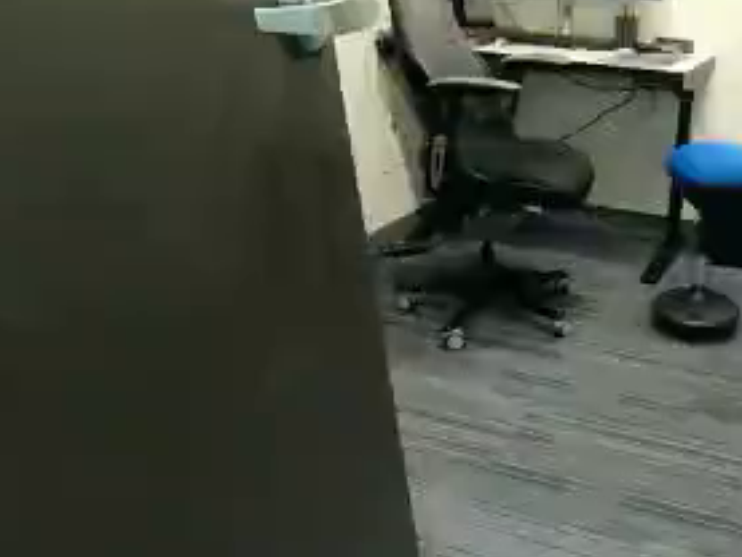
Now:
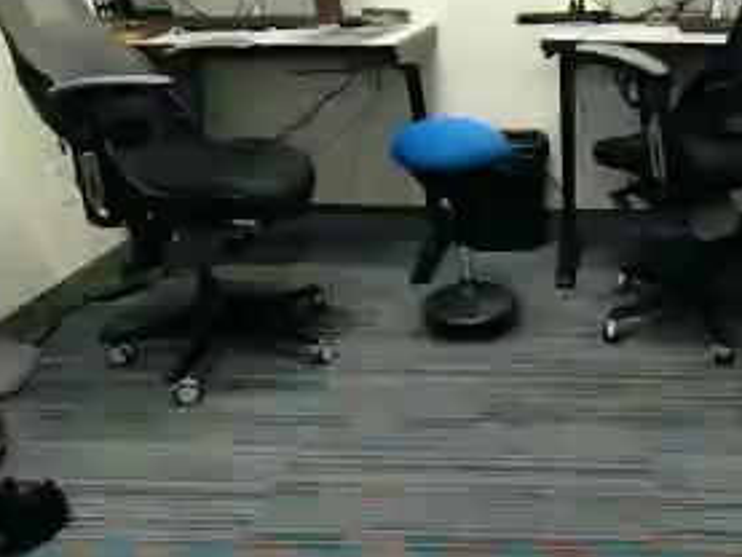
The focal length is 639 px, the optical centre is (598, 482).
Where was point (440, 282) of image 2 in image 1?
[670, 285]
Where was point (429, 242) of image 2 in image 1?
[662, 248]
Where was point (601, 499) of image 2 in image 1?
out of view
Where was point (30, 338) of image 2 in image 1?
hidden
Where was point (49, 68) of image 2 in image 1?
[427, 65]
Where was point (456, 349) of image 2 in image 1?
[678, 346]
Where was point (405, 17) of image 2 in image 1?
[690, 48]
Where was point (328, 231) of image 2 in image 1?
[574, 226]
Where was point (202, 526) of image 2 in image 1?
[457, 448]
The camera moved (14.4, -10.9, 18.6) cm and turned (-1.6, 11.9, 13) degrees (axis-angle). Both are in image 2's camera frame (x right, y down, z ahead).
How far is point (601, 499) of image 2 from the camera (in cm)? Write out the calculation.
Same point in image 1: out of view, so can't triangulate
Depth by eye ~ 151.7 cm
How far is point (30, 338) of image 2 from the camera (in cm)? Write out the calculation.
Same point in image 1: hidden, so can't triangulate
Depth by eye ~ 203.5 cm
